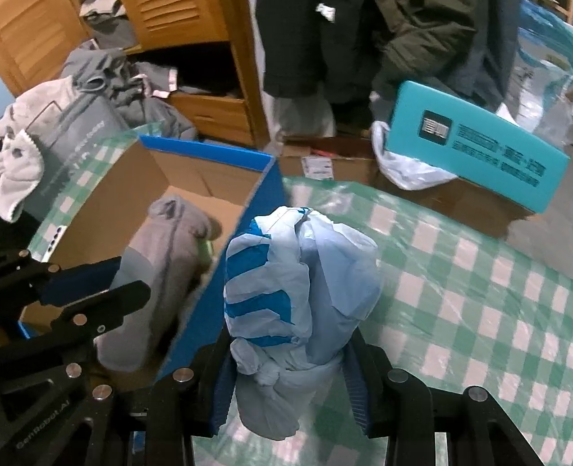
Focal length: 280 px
Relative to the camera, the point at (207, 158) sits at a depth of 0.311 m.
By my estimate, the point at (146, 42) is 0.661 m from the camera.
In this image, the depth of the point at (298, 459) is roughly 0.208 m.
The estimated distance from the point at (185, 235) to the point at (207, 158) is 0.093 m.
The point at (202, 336) lies at roughly 0.216 m from the camera.
The extra depth of the point at (348, 137) over the point at (350, 19) is 0.409 m.
From where the picture was taken, the point at (185, 235) is about 0.298 m away.
